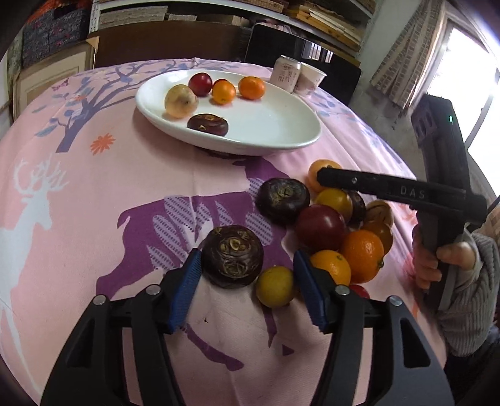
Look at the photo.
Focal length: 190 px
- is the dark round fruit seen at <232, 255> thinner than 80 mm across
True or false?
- true
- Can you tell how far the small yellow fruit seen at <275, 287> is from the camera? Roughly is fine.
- 106 mm
